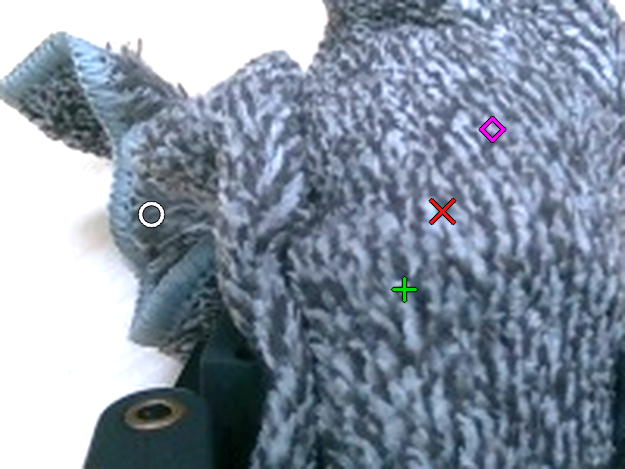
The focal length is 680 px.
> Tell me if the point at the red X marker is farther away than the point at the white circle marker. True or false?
false
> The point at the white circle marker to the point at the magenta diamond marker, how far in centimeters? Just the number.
6.5
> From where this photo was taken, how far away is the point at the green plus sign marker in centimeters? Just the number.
6.8
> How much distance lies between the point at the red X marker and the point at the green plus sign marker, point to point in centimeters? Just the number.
0.9
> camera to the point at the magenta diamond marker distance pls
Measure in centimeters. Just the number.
7.3
